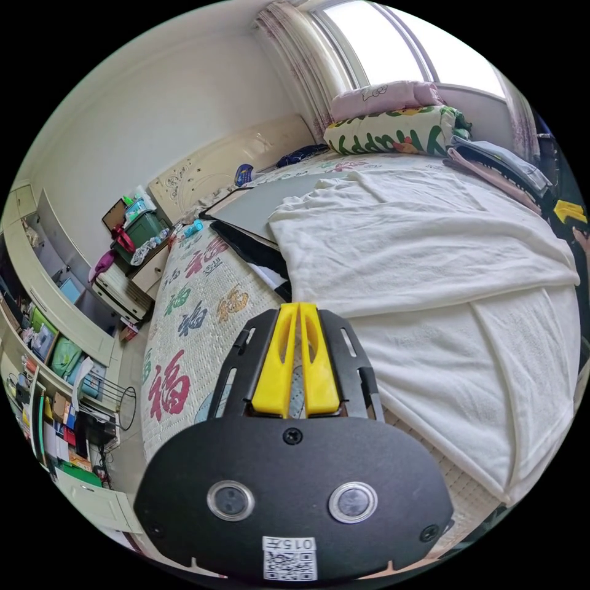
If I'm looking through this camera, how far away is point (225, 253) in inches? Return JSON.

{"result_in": 20.5}

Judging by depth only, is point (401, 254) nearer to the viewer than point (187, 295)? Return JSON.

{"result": true}

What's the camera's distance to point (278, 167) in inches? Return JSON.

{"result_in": 74.0}

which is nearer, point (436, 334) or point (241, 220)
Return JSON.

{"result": "point (436, 334)"}

